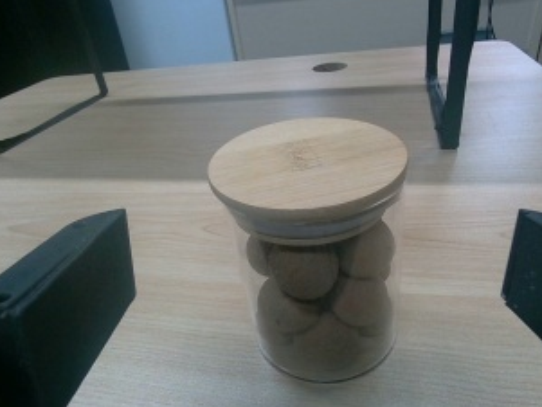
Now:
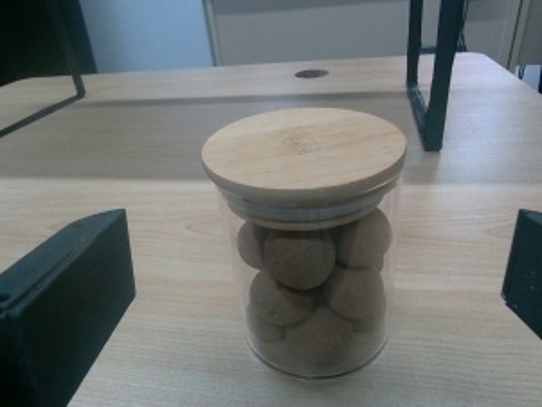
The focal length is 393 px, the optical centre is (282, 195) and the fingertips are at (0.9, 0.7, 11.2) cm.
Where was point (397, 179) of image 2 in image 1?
[398, 193]
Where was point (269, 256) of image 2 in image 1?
[273, 269]
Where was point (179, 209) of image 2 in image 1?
[195, 211]
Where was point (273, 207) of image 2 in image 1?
[274, 225]
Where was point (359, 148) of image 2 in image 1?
[360, 164]
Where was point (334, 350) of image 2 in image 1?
[339, 355]
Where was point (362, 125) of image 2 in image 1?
[366, 137]
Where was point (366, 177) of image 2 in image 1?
[363, 197]
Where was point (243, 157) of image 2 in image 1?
[247, 174]
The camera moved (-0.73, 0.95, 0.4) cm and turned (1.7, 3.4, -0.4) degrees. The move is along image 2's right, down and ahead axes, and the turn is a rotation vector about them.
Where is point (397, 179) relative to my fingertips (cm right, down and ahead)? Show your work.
In image 1: (398, 193)
Lens distortion: small
Corrected for the turn = (398, 193) rotated by (-1.7, -3.4, 0.4) degrees = (373, 205)
Shift in y = 205 − 179 = 26 px
Pixels from centre = 205 − 195 = 10 px
Depth = (focal length × move down − pixels from centre × move ahead) ÷ shift = (393 × 0.95 − 10 × 0.4) ÷ 26 = (373.35 − 4) ÷ 26 = 369.35 ÷ 26 = 14.2 cm
Right of the camera = (x − centre x) × depth ÷ focal length = (397 − 282) × 14.2 ÷ 393 = 4.2 cm
Down from the camera = (y − centre y) × depth ÷ focal length = (179 − 195) × 14.2 ÷ 393 = -0.6 cm
Offset = (right, down, depth) − fingertips = (4.2, -0.6, 14.2) − (0.9, 0.7, 11.2) = (3.3, -1.3, 3.0) cm
Would the fingertips close on that exact spot? no
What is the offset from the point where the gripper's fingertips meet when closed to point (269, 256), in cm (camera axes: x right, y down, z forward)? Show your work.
In image 1: (273, 269)
Lens distortion: small
Corrected for the turn = (273, 269) rotated by (-1.7, -3.4, 0.4) degrees = (249, 281)
Shift in y = 281 − 256 = 25 px
Pixels from centre = 281 − 195 = 86 px
Depth = (focal length × move down − pixels from centre × move ahead) ÷ shift = (393 × 0.95 − 86 × 0.4) ÷ 25 = (373.35 − 34.4) ÷ 25 = 338.95 ÷ 25 = 13.6 cm
Right of the camera = (x − centre x) × depth ÷ focal length = (269 − 282) × 13.6 ÷ 393 = -0.4 cm
Down from the camera = (y − centre y) × depth ÷ focal length = (256 − 195) × 13.6 ÷ 393 = 2.1 cm
Offset = (right, down, depth) − fingertips = (-0.4, 2.1, 13.6) − (0.9, 0.7, 11.2) = (-1.3, 1.4, 2.4) cm
Would the fingertips close on that exact spot? no
